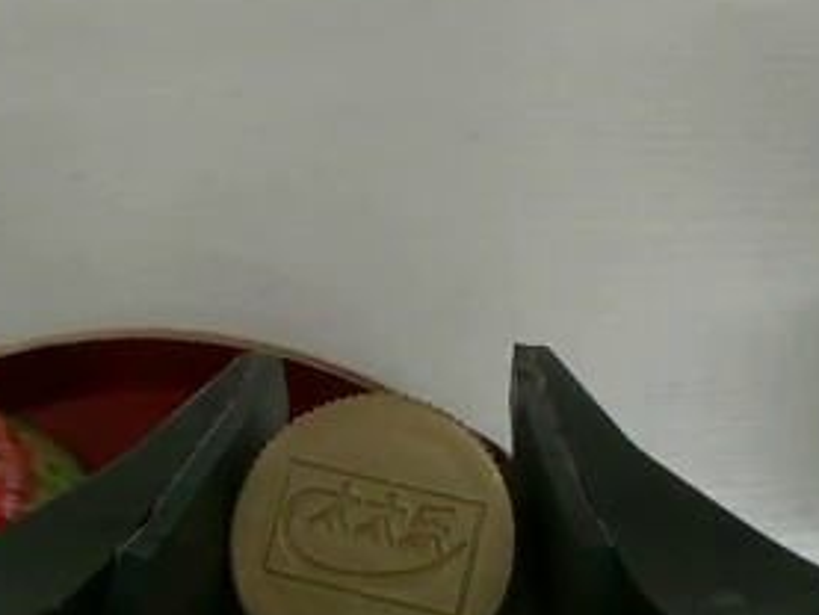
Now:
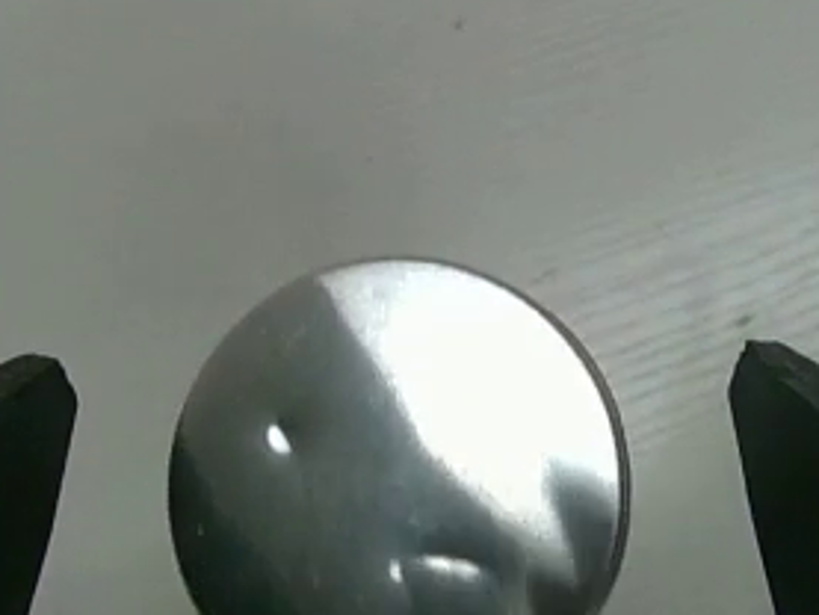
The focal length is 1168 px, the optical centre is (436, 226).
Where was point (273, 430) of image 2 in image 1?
out of view
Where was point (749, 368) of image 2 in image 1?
on the gripper
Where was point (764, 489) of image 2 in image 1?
on the gripper
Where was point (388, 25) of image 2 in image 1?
out of view
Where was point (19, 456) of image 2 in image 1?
on the gripper
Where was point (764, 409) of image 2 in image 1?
on the gripper
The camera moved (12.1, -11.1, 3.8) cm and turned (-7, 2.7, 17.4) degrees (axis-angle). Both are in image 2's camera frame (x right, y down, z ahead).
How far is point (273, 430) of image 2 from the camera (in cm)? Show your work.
In image 1: out of view, so can't triangulate
Depth ≈ 14.6 cm
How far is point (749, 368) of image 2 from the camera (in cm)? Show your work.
In image 1: it moves with the camera, so can't triangulate
Depth ≈ 14.4 cm
